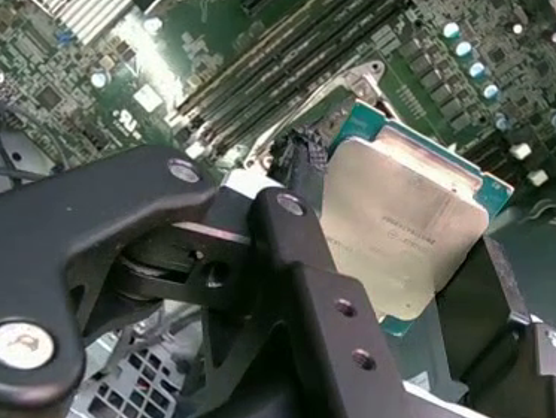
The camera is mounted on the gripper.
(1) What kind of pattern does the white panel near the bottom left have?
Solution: It has a grid of dark openings.
(2) Along the viewing direction, how far away is the point at 145,259? Report lengths in centimetres.
Solution: 10.6 cm
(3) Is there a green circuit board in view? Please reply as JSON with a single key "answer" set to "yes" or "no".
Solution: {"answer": "yes"}
(4) Depth check: which is nearer the camera, the point at 313,90 or the point at 328,354?
Solution: the point at 328,354
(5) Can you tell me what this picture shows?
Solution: A black robotic gripper is holding a computer processor with a metal lid above a green circuit board.
(6) distance from camera to the cpu near 401,218? Report lengths in centimetres.
Solution: 14.5 cm
